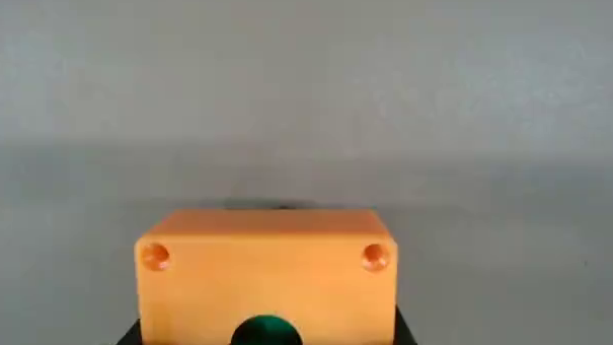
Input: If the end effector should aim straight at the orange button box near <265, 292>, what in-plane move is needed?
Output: Left by 0.001 m, then up by 0.023 m.
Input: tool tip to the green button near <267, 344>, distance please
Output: 0.034 m.
